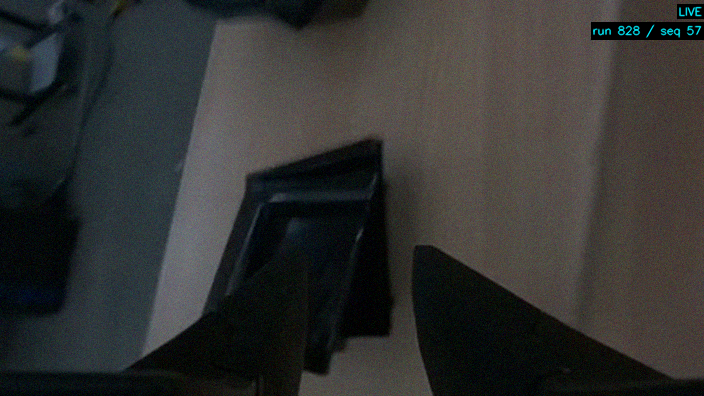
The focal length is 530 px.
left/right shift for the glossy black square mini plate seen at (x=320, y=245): 0.9 centimeters left
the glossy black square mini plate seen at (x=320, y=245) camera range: 17.9 centimeters
